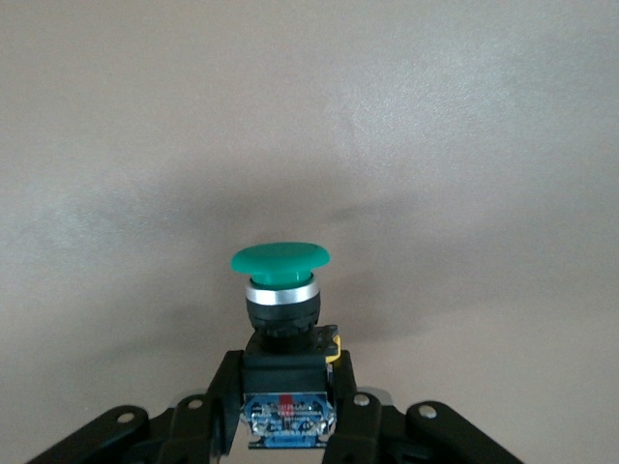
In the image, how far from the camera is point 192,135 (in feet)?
0.639

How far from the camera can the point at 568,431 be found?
0.220 metres

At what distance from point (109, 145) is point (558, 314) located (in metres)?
0.261

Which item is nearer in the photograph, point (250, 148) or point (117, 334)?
point (250, 148)

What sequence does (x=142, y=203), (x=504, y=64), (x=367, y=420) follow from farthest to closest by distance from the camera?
(x=142, y=203) → (x=504, y=64) → (x=367, y=420)

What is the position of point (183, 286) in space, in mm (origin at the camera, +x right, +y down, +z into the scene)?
(-73, 30, 212)

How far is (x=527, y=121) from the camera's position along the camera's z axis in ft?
0.612

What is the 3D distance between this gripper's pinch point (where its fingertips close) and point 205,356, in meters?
0.078

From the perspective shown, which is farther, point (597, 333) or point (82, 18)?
point (597, 333)

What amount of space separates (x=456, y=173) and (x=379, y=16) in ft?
0.282

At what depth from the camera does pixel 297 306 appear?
0.444 feet

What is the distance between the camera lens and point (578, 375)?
213 millimetres

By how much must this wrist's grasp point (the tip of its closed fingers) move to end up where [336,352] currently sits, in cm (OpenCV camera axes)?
(2.0, -1.5, -2.3)

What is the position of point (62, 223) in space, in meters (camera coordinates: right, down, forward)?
(-0.139, -0.005, 0.207)

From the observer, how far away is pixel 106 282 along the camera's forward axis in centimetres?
21.4

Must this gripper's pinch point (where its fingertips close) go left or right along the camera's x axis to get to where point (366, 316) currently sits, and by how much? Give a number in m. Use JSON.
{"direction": "right", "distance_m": 0.041}

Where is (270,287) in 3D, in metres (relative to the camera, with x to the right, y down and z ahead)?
(-0.015, 0.019, 0.135)

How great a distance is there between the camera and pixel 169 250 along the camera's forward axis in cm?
20.8

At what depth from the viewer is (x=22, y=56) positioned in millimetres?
189

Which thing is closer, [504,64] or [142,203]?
[504,64]

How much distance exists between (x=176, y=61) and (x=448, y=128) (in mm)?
141

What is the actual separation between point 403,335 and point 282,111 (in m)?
0.140

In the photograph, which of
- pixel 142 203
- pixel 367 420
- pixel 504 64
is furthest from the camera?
pixel 142 203

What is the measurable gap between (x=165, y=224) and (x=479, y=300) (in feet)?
0.584

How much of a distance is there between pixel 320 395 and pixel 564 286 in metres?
0.154

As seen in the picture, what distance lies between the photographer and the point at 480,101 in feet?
0.609

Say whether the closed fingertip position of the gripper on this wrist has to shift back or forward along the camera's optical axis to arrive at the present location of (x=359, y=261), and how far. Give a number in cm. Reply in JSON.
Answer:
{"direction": "forward", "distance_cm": 4.1}
